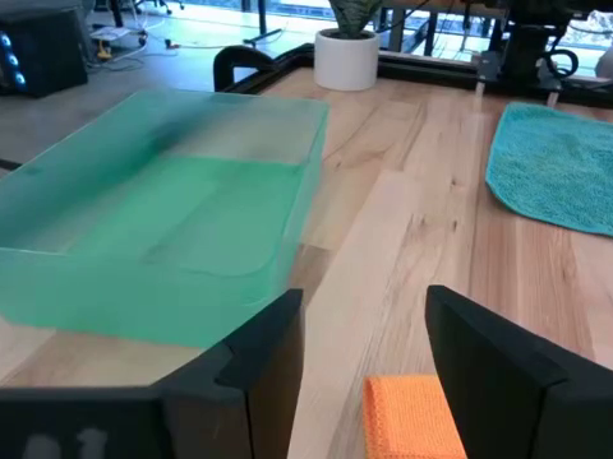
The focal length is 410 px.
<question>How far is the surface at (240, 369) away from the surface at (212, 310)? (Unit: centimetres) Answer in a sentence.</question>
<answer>distance from the surface at (240, 369) to the surface at (212, 310) is roughly 16.1cm</answer>
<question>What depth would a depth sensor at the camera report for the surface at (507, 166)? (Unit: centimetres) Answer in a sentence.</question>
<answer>From the viewpoint of this photo, the surface at (507, 166) is 41.9cm away.</answer>
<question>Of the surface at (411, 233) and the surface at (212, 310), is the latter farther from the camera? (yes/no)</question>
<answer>No</answer>
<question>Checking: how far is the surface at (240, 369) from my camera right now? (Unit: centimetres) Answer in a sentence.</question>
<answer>The z-distance from the camera to the surface at (240, 369) is 6.4cm.</answer>
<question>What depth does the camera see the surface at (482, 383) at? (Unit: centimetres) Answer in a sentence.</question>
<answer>Seen from the camera, the surface at (482, 383) lies at a depth of 7.4cm.</answer>
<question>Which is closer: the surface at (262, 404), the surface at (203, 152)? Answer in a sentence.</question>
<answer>Out of the surface at (262, 404) and the surface at (203, 152), closest to the camera is the surface at (262, 404).</answer>
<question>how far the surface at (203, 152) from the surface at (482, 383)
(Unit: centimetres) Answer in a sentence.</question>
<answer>The Euclidean distance from the surface at (203, 152) to the surface at (482, 383) measures 40.0cm.</answer>
